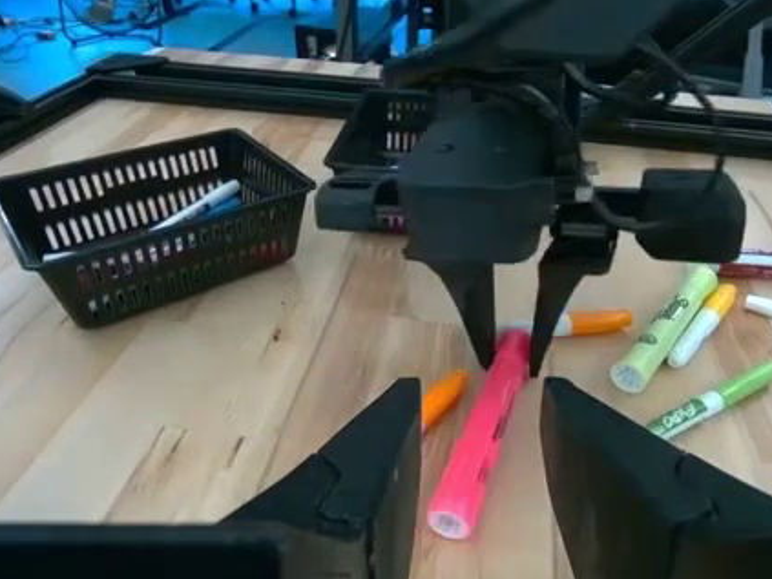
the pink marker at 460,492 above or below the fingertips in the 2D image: below
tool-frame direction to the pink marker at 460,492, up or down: down
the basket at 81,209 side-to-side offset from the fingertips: left by 23 centimetres
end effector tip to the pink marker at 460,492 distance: 13 centimetres
